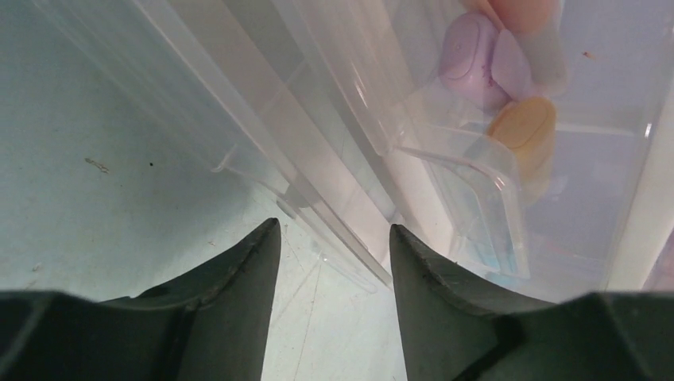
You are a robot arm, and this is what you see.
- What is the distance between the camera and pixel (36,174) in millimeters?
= 98
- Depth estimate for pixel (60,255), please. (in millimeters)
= 107
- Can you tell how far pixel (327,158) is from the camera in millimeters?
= 187
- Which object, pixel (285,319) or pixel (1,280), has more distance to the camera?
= pixel (285,319)
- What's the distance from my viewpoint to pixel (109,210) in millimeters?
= 114
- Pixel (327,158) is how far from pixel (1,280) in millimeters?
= 135
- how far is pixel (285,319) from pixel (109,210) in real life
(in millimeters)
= 113
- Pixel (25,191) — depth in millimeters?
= 97
